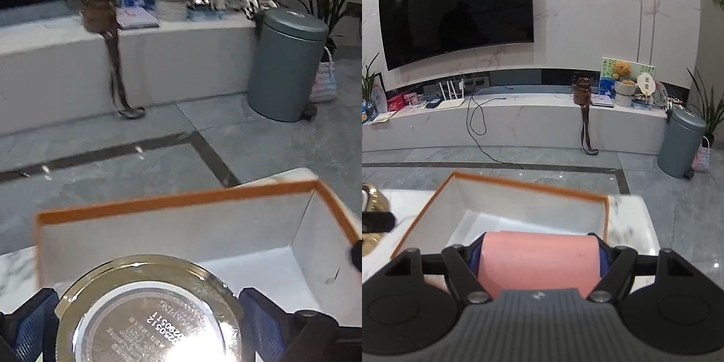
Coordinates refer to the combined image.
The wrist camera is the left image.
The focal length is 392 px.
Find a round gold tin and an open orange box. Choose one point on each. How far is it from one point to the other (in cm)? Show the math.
Round gold tin: pixel (151, 332), depth ~ 12.1 cm
Open orange box: pixel (177, 201), depth ~ 37.0 cm
Offset across the image ~ 4.9 cm
Depth offset = 37.0 - 12.1 = 24.9 cm
Straight-line distance = sqrt(offset across the image**2 + depth offset**2) = sqrt(4.9**2 + 24.9**2) = 25.4 cm
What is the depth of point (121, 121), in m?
1.37
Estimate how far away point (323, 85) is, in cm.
151.6
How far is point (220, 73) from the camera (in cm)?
145.9
